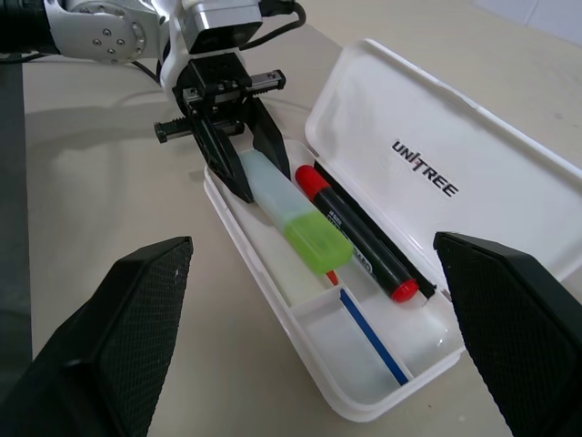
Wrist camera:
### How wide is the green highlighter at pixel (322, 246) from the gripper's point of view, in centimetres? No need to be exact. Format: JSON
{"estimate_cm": 3}

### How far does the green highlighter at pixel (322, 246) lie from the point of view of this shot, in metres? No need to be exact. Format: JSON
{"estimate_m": 0.22}

